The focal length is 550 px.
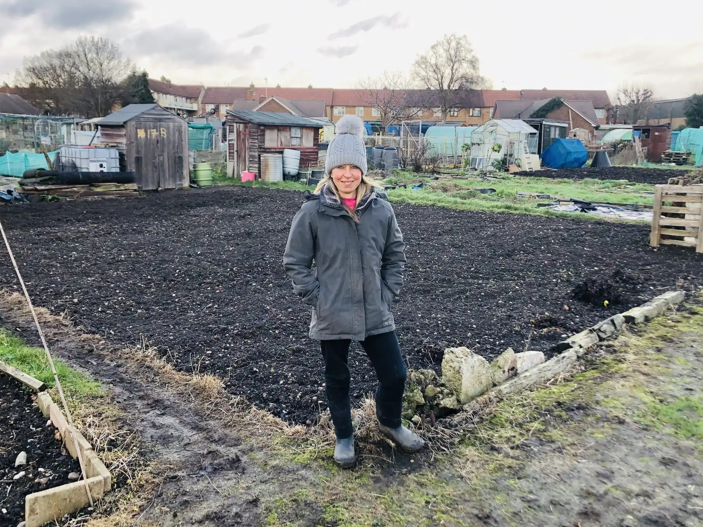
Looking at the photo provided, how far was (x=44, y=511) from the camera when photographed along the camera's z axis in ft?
8.36

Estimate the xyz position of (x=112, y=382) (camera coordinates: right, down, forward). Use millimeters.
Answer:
(-1813, 900, 4165)

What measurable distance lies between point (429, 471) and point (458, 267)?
5.11 meters

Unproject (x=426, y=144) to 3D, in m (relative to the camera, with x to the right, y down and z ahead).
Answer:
(3.98, -6.32, 29.10)

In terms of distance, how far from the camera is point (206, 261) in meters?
8.09

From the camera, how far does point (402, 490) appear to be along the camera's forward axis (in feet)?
9.23

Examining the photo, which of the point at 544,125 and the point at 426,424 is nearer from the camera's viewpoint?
the point at 426,424

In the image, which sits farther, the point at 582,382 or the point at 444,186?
the point at 444,186

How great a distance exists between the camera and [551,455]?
3134 mm

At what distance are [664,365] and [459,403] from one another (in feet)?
6.23

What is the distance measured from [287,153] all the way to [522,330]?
18.9m

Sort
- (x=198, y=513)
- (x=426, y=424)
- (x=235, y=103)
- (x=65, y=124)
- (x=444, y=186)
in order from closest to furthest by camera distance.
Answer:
(x=198, y=513)
(x=426, y=424)
(x=444, y=186)
(x=65, y=124)
(x=235, y=103)

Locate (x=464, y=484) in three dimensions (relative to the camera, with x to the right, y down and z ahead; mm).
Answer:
(591, 1154, 2873)

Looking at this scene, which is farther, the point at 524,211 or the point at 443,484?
the point at 524,211

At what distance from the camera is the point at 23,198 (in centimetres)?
1482

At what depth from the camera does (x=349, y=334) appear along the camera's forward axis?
9.30ft

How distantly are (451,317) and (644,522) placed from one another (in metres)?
3.12

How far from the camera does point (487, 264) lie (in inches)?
316

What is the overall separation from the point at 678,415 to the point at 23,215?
13.4 meters

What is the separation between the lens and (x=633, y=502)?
8.81ft

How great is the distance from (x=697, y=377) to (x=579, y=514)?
219 cm

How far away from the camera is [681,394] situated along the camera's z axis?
12.7 ft

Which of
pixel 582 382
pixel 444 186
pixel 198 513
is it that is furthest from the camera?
pixel 444 186
